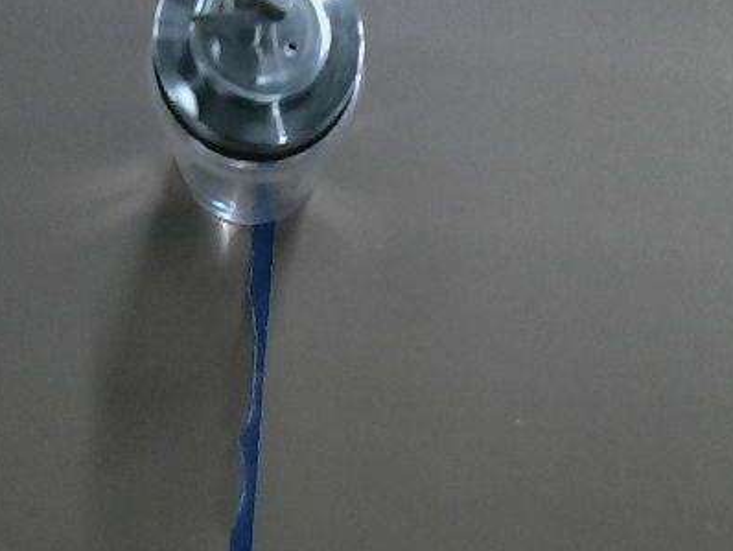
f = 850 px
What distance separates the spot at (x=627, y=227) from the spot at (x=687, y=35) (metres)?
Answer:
About 0.095 metres
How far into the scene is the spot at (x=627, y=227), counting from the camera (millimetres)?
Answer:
About 401 millimetres
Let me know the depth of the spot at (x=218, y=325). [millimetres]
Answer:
About 368 millimetres
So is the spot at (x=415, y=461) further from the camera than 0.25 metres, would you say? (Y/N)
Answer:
Y
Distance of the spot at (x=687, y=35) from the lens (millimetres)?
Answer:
About 406 millimetres
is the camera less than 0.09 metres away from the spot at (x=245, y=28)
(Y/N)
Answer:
N
